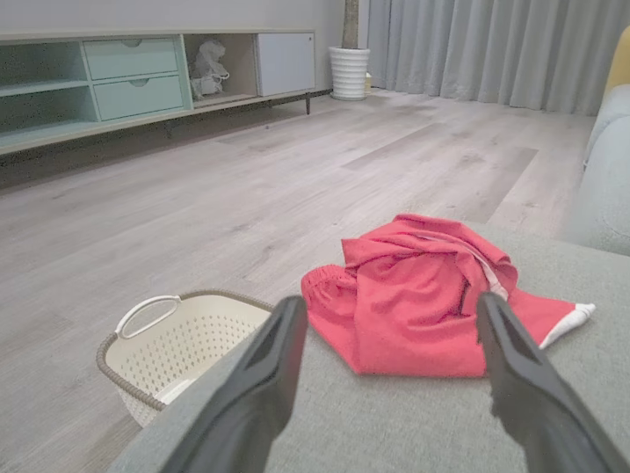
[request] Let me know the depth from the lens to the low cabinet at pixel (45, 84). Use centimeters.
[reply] About 172.1 cm
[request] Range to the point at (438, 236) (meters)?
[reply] About 0.360 m
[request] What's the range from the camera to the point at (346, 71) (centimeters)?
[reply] About 348.1 cm
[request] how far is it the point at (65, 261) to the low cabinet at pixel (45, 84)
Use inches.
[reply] About 32.2 in
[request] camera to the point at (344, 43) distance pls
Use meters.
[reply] About 3.503 m
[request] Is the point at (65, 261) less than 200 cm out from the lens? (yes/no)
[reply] Yes
